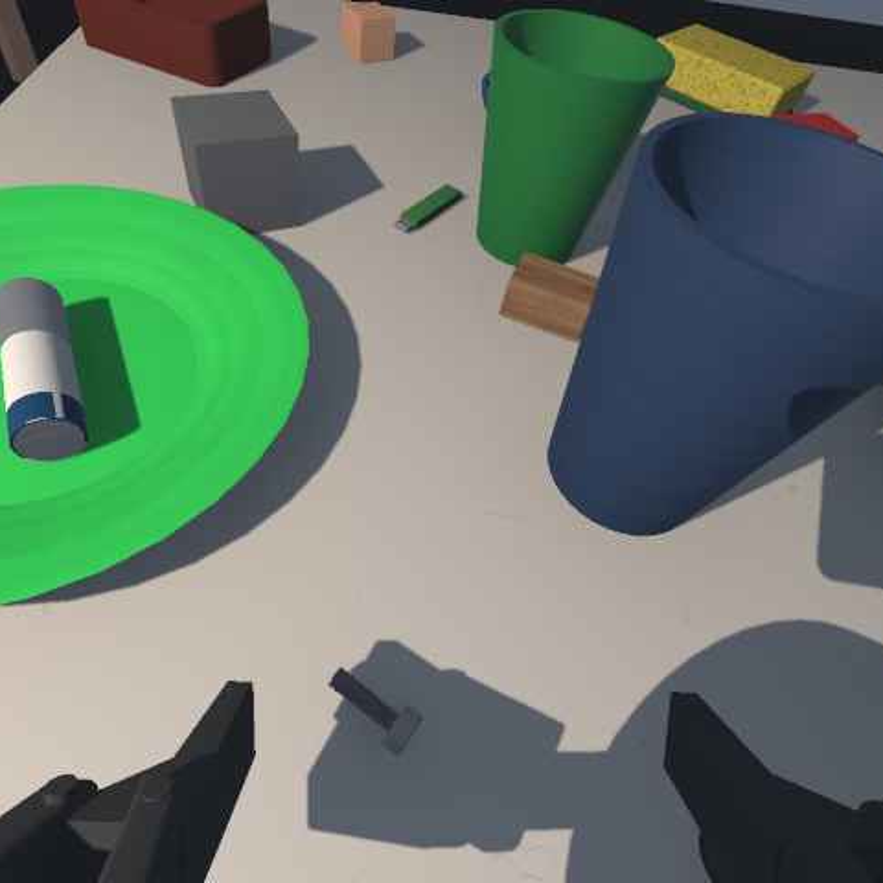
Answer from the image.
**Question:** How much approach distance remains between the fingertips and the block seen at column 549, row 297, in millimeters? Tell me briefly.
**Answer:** 141 mm.

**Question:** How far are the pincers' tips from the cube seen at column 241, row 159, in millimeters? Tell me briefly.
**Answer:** Around 237 mm, I'd say.

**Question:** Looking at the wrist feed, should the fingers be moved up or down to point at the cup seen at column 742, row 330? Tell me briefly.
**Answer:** Up, in the image.

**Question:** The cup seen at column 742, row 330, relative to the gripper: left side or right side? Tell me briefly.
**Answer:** I'm going with right.

